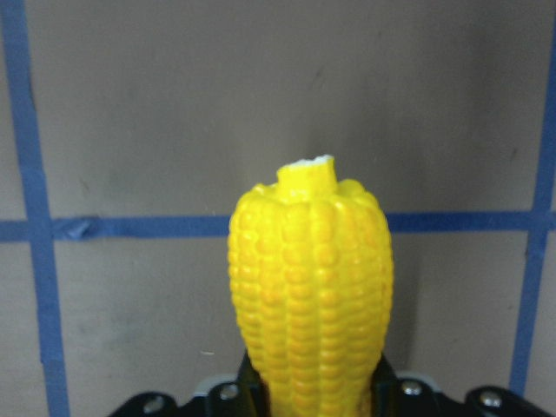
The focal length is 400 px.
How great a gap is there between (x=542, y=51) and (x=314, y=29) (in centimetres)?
10.6

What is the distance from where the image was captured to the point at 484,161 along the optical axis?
0.625 ft

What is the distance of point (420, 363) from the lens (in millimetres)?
208

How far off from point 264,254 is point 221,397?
0.041 metres

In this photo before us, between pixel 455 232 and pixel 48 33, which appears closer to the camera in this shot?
pixel 48 33

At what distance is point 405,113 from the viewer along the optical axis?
0.183 m

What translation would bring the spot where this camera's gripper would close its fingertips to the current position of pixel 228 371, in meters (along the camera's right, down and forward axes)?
(-0.037, 0.022, 0.038)

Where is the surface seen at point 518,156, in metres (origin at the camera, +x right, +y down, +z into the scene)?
(0.114, -0.025, 0.192)

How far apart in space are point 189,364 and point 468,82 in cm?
18.6

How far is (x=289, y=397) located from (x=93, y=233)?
0.115 meters

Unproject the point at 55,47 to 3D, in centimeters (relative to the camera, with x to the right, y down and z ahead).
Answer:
(-9.2, -6.6, 16.4)

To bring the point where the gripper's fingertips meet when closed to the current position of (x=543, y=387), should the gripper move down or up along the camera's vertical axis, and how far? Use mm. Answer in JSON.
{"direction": "down", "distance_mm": 39}

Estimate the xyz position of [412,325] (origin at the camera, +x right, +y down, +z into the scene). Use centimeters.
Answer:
(6.7, 5.8, 20.3)

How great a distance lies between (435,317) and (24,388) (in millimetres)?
203

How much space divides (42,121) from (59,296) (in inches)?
3.09

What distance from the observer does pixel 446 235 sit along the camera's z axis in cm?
19.6

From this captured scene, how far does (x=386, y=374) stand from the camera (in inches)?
4.92

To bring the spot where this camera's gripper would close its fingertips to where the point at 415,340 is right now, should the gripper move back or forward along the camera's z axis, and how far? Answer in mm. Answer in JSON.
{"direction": "forward", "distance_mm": 45}

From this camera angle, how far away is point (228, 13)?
0.168m

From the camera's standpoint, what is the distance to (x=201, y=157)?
178 millimetres

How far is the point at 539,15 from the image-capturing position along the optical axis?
0.180m

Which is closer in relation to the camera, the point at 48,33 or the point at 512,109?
the point at 48,33

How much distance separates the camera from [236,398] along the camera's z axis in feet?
0.360

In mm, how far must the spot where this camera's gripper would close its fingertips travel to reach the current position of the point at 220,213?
72

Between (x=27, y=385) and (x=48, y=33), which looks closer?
(x=48, y=33)
